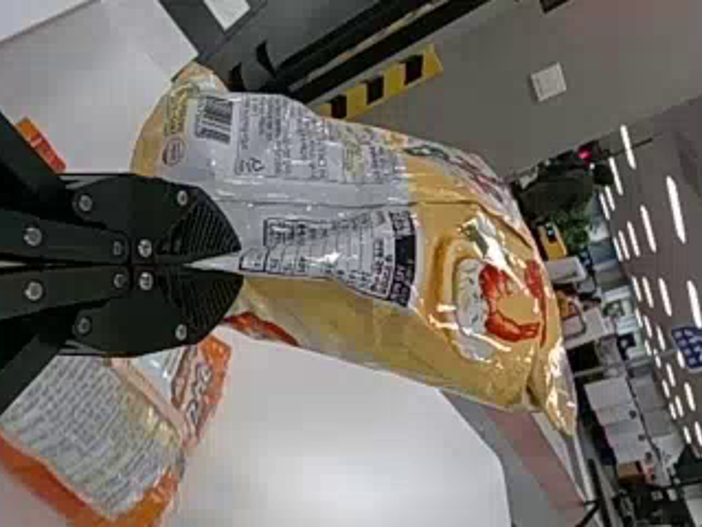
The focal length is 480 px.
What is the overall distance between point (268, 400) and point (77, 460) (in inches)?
8.42

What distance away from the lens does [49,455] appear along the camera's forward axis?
27.5cm

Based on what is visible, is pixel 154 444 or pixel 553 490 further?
pixel 553 490

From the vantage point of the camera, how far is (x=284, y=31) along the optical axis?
2725mm

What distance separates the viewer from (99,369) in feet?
0.930

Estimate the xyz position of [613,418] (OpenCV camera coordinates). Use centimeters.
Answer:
(490.1, 289.9, 850.7)

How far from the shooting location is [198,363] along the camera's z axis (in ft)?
1.219

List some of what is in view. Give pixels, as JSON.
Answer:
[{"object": "yellow bag", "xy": [356, 317]}]

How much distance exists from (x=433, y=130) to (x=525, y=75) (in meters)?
0.451

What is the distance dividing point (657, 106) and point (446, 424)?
71.82 inches

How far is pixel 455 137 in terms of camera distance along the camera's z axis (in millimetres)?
2146

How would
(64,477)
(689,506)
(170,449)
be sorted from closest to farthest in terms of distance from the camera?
(64,477)
(170,449)
(689,506)

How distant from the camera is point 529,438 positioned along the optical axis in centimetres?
477.7

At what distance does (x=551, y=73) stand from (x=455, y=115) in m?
0.431

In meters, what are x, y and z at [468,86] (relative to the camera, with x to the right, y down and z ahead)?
(0.507, -0.762, 2.012)

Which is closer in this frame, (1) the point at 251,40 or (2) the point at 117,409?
(2) the point at 117,409

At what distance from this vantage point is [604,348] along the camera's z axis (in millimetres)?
9142

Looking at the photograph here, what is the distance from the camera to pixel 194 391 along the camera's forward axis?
1.171ft
